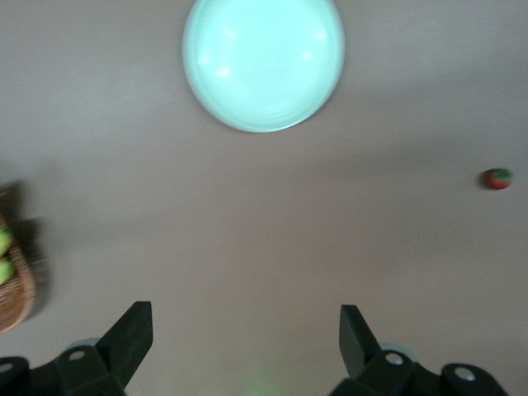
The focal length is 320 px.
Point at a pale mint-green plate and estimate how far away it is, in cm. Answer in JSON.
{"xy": [262, 59], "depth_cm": 43.3}
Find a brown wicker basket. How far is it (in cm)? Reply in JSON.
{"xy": [19, 290], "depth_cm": 51.2}
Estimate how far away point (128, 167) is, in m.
0.473
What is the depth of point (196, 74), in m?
0.418
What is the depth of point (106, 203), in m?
0.489
